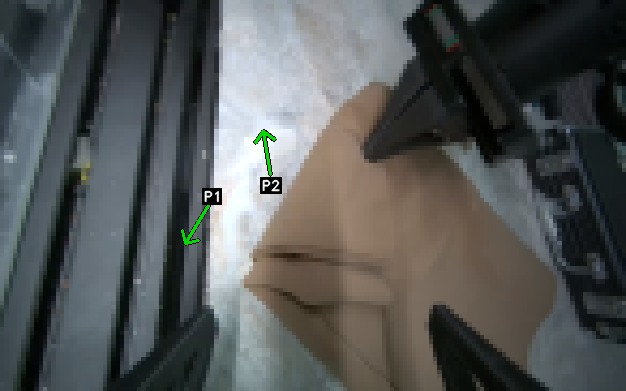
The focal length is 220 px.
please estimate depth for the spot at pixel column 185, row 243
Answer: 5.3 inches.
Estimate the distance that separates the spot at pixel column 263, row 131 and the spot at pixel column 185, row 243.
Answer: 3.6 inches.
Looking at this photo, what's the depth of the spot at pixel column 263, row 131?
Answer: 6.8 inches.
